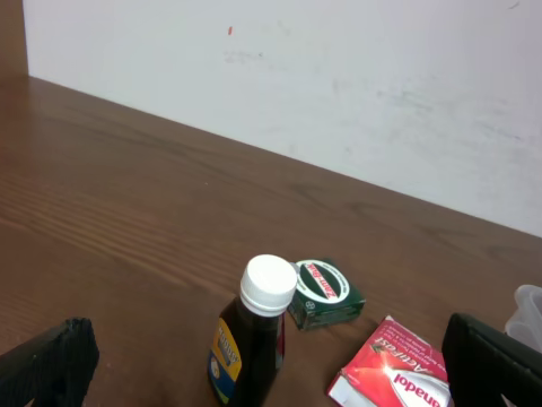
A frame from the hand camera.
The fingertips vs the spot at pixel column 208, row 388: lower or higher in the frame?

Higher

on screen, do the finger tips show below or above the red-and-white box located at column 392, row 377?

Above

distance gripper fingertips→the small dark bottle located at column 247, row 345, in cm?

12.2 centimetres

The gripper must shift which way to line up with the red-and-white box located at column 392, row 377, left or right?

Right

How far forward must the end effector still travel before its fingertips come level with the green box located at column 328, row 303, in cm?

17.4 centimetres

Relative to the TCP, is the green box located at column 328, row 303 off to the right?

Yes

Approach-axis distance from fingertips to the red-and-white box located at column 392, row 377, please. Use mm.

106 millimetres

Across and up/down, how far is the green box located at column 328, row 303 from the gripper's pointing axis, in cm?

5.8 centimetres right, 14.2 centimetres down

